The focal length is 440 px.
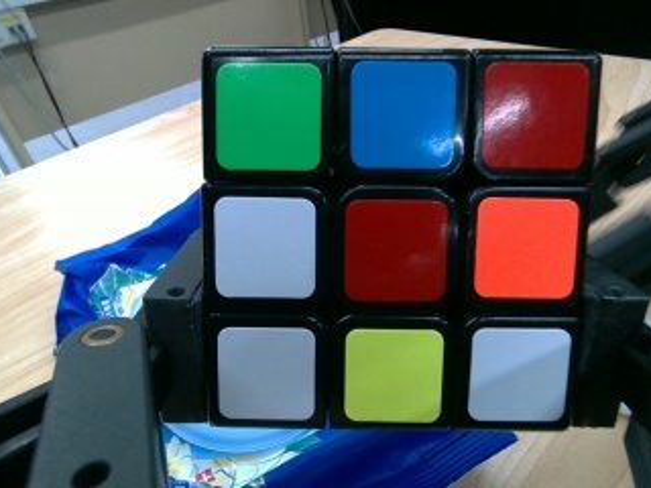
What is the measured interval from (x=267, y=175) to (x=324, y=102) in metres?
0.01

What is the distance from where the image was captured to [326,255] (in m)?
0.07

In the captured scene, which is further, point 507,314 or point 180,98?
point 180,98

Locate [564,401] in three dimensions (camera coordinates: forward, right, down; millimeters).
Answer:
(73, 40, 26)

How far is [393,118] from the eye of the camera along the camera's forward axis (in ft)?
0.22

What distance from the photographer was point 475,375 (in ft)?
0.24

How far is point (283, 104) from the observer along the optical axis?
6.7 centimetres

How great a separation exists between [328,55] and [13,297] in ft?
0.92

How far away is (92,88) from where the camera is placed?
1.42 meters

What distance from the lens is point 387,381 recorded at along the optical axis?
0.245ft

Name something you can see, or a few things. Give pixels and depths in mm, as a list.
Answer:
- scrambled puzzle cube (397,236): 71 mm

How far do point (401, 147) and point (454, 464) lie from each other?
11.1cm

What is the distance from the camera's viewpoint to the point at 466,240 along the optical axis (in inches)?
2.74

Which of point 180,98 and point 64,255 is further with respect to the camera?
point 180,98

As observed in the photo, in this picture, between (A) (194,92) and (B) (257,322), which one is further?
(A) (194,92)

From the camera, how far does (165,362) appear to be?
0.243 ft

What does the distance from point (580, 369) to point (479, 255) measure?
26 millimetres

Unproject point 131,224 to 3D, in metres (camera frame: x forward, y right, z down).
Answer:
(0.313, -0.138, -0.014)
